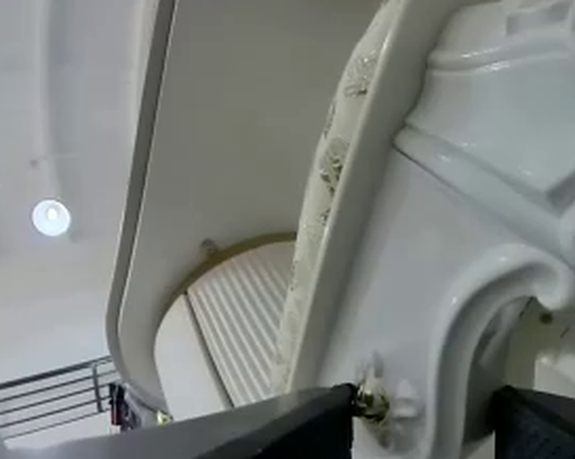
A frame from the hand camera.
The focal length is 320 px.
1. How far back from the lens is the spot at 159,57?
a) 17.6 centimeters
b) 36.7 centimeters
b) 36.7 centimeters
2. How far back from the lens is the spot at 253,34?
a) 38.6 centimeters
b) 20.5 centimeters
a) 38.6 centimeters
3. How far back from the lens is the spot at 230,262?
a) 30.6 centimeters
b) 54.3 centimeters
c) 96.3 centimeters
b) 54.3 centimeters
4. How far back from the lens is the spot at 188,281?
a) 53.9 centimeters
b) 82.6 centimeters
a) 53.9 centimeters
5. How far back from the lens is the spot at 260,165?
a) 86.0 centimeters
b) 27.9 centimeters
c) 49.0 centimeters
c) 49.0 centimeters
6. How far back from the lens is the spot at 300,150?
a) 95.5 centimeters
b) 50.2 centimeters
b) 50.2 centimeters
